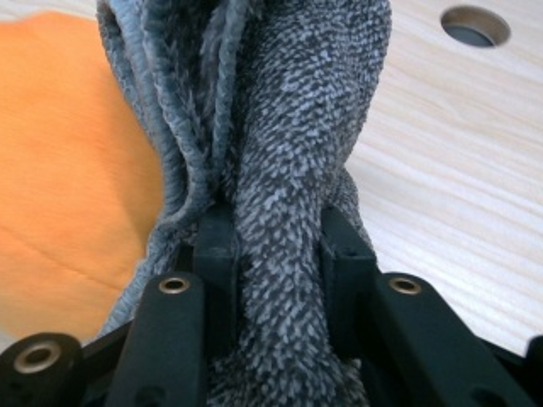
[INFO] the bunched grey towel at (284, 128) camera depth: 84 mm
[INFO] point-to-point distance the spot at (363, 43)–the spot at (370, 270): 59 mm
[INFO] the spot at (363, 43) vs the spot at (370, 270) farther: the spot at (363, 43)
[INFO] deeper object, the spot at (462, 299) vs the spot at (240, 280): the spot at (462, 299)
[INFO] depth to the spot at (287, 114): 85 mm
